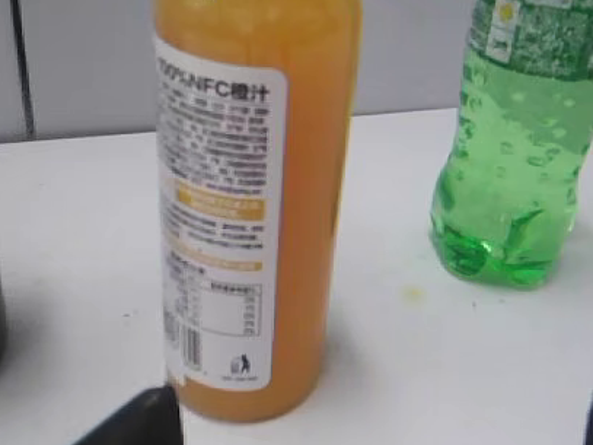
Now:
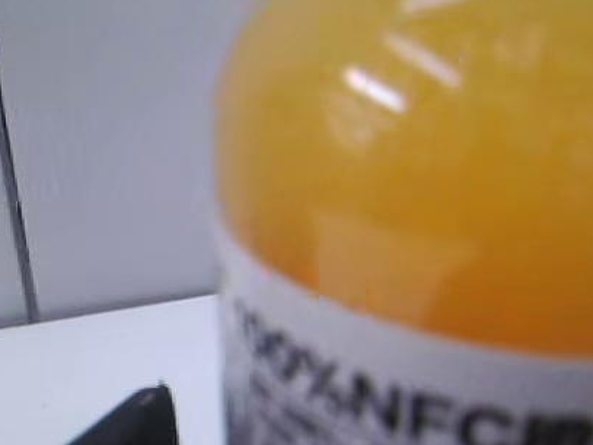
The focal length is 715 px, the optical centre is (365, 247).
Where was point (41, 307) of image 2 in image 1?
[37, 129]
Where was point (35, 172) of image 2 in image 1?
[35, 36]
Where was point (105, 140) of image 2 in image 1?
[83, 17]
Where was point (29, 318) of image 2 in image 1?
[28, 137]
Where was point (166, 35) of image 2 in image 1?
out of view
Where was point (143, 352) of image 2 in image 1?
[109, 163]
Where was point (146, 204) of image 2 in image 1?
[110, 65]
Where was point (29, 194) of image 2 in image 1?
[31, 51]
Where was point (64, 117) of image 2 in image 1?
out of view
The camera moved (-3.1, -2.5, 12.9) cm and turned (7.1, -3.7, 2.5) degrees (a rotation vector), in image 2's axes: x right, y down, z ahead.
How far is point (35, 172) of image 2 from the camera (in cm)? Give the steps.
In image 1: (35, 36)
Lens distortion: small
Corrected for the turn = (35, 36) rotated by (-7.1, 3.7, -2.5) degrees = (91, 146)
Parallax in x = 91 - 35 = 56 px
Pixels from centre = 91 - 365 = -274 px
Depth = (focal length × move right - pixels from centre × move ahead) / parallax = (715 × (-3.1) - (-274) × 12.9) / 56 = (-2216.5 - (-3534.6)) / 56 = 1318.1 / 56 = 23.5 cm
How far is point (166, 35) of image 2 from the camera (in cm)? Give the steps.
In image 1: out of view, so can't triangulate
Depth by eye ≈ 22.0 cm
